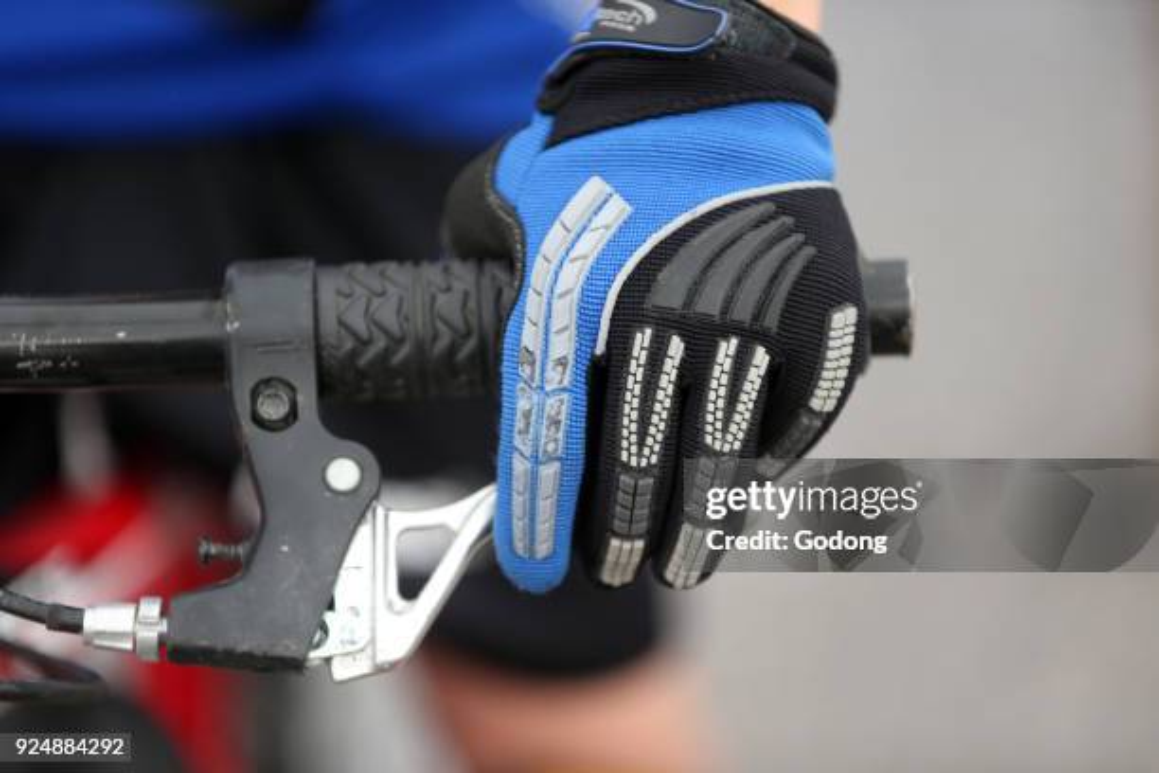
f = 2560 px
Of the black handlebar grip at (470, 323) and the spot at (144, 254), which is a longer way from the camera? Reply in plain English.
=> The spot at (144, 254) is further.
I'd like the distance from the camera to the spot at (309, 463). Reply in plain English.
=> 58.5 cm from the camera.
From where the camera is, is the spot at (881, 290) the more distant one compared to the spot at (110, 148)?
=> no
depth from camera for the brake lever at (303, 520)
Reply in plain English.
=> Estimated at 58.0 cm.
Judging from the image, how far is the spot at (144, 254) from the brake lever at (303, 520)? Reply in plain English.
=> Around 20.6 cm, point to point.
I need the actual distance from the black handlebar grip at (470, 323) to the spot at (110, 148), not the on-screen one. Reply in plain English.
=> About 20.1 cm, straight-line.
